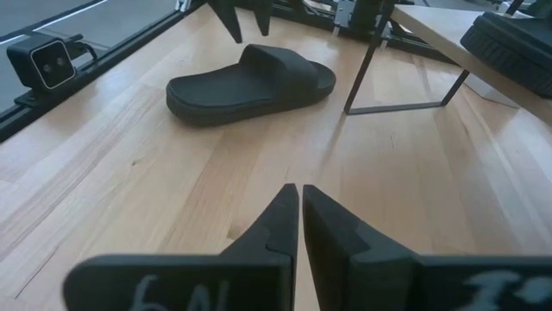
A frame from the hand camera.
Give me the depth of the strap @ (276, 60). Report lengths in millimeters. 341
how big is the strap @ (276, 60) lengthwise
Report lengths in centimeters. 9.5
